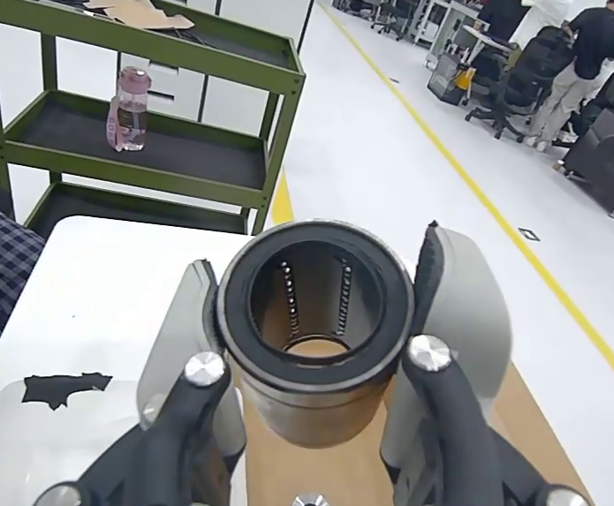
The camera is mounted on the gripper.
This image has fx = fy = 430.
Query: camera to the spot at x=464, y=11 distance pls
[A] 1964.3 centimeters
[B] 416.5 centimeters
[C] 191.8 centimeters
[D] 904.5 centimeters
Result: B
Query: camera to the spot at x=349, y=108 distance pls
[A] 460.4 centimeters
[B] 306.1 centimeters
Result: B
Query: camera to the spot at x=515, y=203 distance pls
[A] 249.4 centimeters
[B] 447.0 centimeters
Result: A
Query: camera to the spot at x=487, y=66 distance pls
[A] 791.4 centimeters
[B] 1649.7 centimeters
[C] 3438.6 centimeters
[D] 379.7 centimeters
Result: D
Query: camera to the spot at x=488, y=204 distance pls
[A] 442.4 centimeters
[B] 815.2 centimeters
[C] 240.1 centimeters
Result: C
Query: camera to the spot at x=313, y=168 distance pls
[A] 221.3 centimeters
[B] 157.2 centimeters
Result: A
